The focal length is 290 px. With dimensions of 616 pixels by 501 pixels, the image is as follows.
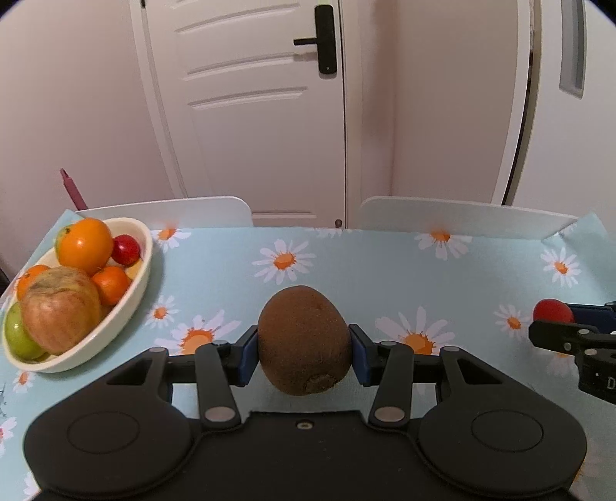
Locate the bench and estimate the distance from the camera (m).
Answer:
[365, 269], 0.233 m

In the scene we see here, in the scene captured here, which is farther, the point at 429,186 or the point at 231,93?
the point at 231,93

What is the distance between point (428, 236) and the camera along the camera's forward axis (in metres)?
0.256

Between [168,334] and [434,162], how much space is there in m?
0.584

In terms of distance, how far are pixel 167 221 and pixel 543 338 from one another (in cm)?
35.5

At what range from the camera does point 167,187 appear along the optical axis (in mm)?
1216

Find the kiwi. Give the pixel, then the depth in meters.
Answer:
(304, 340), 0.124 meters

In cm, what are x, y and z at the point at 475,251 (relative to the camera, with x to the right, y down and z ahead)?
(16.1, -1.5, 23.8)

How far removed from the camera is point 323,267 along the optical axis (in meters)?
0.239

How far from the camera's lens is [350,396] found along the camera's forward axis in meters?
0.157

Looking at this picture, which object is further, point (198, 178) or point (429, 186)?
point (198, 178)

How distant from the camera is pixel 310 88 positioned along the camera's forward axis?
903 millimetres

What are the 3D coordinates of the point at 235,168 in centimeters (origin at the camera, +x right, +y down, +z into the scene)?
(-30.4, -42.3, 116.8)

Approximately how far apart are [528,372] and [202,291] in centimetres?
26.3

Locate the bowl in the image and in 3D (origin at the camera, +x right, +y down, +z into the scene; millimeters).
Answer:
(131,304), at (-133, 29, 190)

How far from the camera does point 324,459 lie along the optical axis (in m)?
0.048

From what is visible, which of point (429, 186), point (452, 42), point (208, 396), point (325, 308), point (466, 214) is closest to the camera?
point (208, 396)

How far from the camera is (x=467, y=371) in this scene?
0.273 ft

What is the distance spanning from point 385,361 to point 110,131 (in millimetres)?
1145

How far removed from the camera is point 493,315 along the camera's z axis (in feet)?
0.613
